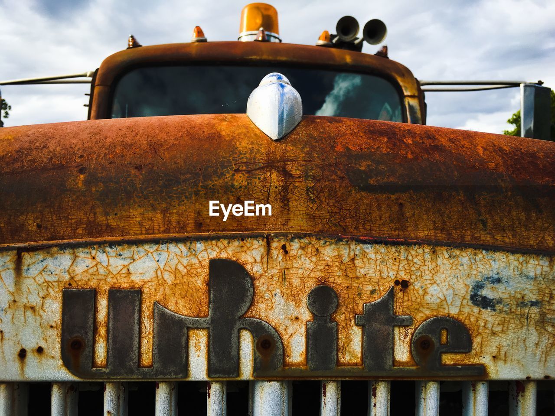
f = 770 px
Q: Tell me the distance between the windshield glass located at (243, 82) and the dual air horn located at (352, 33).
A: 0.76 m
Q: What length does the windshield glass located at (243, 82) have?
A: 1.42 m
